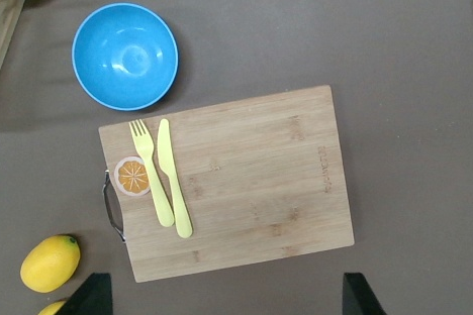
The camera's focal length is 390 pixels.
The orange at <131, 179> is approximately 0.046 metres in width.
